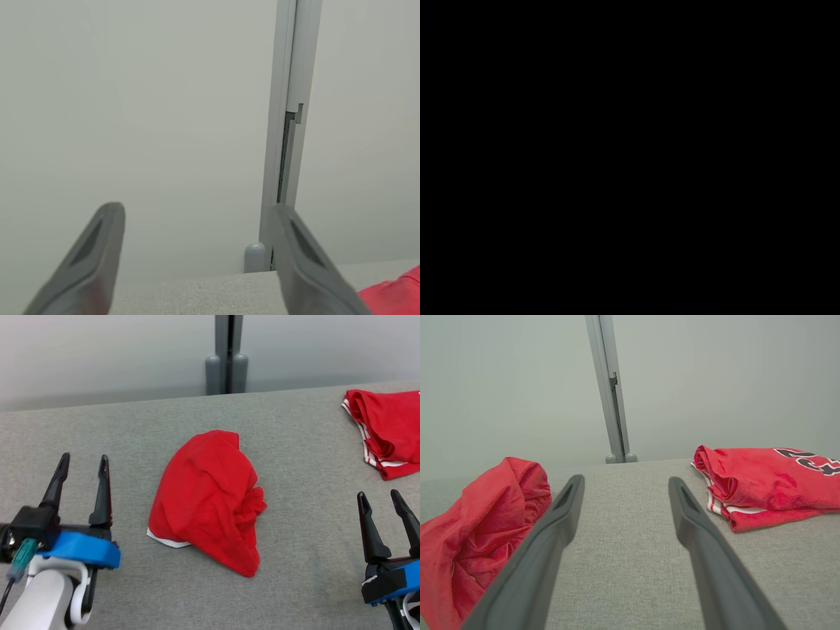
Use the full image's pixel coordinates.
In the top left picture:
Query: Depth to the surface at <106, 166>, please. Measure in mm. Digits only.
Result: 613
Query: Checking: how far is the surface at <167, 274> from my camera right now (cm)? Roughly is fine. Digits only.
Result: 69
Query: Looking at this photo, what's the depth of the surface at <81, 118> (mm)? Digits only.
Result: 584
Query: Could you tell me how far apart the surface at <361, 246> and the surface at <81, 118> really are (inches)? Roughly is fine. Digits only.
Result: 23
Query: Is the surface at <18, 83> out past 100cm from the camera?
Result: No
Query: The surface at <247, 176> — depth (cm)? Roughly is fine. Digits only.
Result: 66
